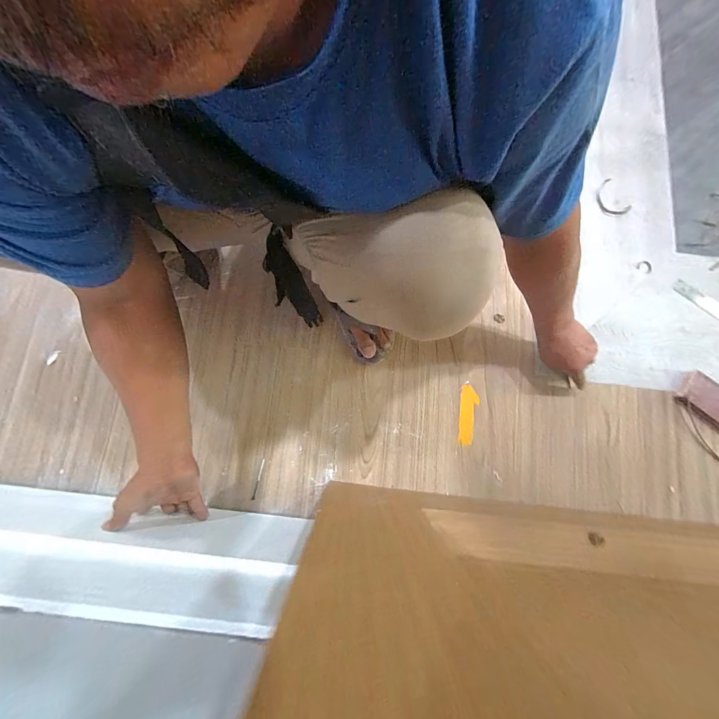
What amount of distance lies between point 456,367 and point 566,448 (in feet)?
0.846

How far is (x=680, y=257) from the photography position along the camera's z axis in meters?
0.681

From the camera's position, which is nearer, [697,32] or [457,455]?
[457,455]

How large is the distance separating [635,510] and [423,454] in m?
0.397

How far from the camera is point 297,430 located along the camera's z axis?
61.0cm

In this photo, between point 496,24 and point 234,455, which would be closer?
point 496,24

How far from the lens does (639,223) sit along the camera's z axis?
69.5cm

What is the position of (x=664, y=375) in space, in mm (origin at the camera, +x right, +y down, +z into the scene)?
(597, 31, 626)

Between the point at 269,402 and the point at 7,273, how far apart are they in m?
0.603

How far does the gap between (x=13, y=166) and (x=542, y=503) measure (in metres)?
0.766

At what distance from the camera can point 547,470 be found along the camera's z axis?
0.600 m

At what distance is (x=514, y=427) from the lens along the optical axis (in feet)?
2.028

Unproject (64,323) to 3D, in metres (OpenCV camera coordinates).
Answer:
(-0.594, -0.072, 0.644)

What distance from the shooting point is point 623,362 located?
63.6 centimetres

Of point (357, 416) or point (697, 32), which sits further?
point (697, 32)

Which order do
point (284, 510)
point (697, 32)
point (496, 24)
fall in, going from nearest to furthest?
point (496, 24) < point (284, 510) < point (697, 32)

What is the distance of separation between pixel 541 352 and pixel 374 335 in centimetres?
30.6

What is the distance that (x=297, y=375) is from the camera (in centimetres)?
63.2

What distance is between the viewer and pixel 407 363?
0.638 metres

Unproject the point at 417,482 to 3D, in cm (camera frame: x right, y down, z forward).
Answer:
(10.8, 22.7, 59.3)

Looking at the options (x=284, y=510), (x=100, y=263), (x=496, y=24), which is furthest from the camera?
(x=284, y=510)

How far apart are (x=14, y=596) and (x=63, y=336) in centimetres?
49.7

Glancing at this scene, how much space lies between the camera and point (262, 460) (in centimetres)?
59.9
